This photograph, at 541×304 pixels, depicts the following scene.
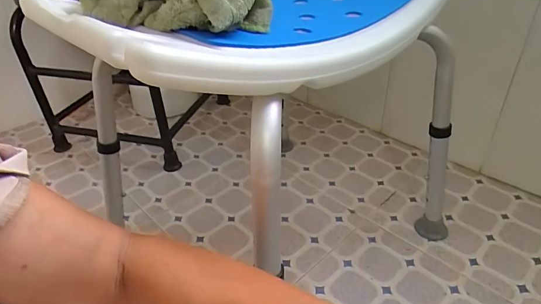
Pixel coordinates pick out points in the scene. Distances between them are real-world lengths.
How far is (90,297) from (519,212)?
78.2 centimetres

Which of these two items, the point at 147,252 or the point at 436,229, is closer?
the point at 147,252

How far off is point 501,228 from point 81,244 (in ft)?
2.371

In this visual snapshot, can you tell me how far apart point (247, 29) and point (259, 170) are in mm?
146

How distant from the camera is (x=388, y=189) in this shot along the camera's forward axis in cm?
80.2

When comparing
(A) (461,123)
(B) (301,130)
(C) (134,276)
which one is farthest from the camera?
(B) (301,130)

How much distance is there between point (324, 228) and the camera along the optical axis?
0.695m

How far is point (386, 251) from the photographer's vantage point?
65.1 cm

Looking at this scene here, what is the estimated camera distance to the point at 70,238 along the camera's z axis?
22.7 centimetres

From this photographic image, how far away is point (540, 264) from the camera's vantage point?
63.1 centimetres

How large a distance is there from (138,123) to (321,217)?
66.3 cm

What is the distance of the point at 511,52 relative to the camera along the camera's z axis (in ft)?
2.351

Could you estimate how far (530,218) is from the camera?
714 millimetres

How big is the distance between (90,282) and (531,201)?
0.828 meters

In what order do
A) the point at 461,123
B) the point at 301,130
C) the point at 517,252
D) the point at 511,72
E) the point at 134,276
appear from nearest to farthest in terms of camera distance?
the point at 134,276 → the point at 517,252 → the point at 511,72 → the point at 461,123 → the point at 301,130

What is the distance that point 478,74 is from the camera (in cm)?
77.4

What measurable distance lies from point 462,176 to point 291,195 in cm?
38.7

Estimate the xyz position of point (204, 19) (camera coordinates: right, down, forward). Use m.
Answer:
(-0.055, -0.110, 0.300)

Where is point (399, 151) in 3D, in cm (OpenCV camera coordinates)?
(32.3, -0.2, 92.4)

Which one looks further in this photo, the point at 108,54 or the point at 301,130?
the point at 301,130

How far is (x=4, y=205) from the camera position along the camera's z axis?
0.559 ft

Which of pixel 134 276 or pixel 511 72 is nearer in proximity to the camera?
pixel 134 276

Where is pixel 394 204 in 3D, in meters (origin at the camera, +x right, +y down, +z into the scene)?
(0.254, 0.107, 0.758)
